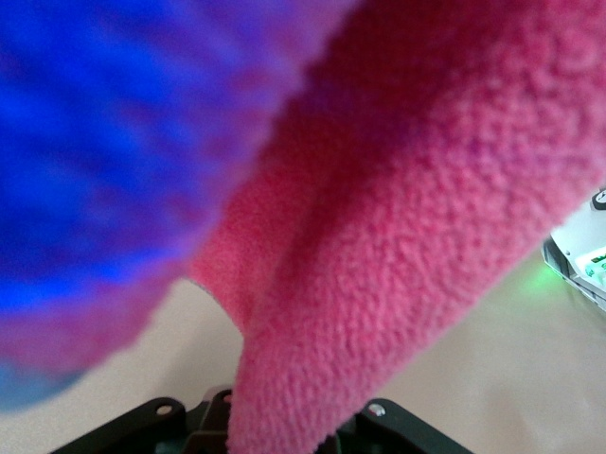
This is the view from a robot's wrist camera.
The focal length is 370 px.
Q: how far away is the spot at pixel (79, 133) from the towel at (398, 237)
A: approximately 0.121 m
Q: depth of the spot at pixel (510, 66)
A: approximately 0.061 m
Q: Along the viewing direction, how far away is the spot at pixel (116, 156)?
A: approximately 0.135 m
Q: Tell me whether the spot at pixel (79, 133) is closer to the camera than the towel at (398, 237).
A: no
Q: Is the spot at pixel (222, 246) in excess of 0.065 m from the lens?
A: yes
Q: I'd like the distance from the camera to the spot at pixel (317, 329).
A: approximately 0.079 m
